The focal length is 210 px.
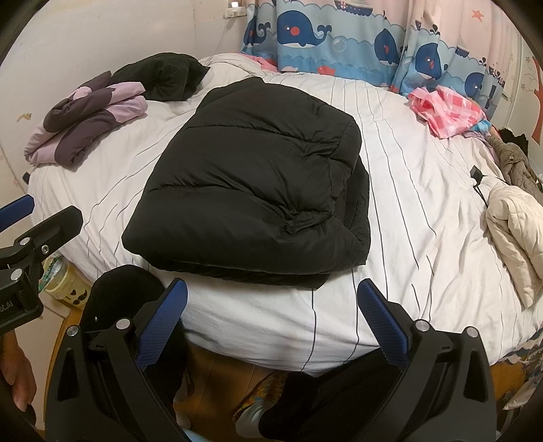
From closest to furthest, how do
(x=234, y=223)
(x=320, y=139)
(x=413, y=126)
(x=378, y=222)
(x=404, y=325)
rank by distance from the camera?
(x=404, y=325) → (x=234, y=223) → (x=320, y=139) → (x=378, y=222) → (x=413, y=126)

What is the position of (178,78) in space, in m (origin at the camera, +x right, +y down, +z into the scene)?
(-0.285, -0.438, 0.484)

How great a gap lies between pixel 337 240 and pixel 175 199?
0.522 ft

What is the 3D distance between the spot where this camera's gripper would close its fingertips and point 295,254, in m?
0.05

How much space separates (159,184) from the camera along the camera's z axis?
192 mm

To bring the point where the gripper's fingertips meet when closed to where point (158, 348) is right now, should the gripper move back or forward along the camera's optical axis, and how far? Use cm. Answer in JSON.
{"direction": "back", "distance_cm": 5.7}

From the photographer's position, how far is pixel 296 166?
0.20m

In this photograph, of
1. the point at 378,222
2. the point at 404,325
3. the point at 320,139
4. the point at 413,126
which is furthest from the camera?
the point at 413,126

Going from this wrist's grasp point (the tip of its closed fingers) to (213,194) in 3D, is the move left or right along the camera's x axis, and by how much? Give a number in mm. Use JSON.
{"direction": "left", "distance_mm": 52}

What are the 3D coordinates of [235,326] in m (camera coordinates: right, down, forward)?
(-0.042, 0.124, 0.221)

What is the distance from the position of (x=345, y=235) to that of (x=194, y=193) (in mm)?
154

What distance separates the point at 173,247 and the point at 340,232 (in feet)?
0.53

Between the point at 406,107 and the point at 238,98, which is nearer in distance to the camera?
the point at 238,98

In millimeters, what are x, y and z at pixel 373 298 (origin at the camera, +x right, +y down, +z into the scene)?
(51, 38, 89)

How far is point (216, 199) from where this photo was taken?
0.586ft

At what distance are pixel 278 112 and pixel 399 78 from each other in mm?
969

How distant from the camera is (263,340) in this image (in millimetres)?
217

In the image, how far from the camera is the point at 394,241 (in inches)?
11.33

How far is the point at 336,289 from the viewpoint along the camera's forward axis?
0.755 ft

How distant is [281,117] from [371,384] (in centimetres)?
32.6

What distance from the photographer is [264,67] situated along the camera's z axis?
87.5 centimetres

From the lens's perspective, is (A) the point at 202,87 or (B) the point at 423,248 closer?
(B) the point at 423,248

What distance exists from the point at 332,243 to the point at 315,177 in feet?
0.22

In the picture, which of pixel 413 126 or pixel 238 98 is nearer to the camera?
pixel 238 98

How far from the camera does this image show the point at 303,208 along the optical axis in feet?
0.63

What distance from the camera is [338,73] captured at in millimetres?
841

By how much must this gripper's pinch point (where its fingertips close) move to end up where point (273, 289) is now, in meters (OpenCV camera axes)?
(0.002, 0.042, 0.102)
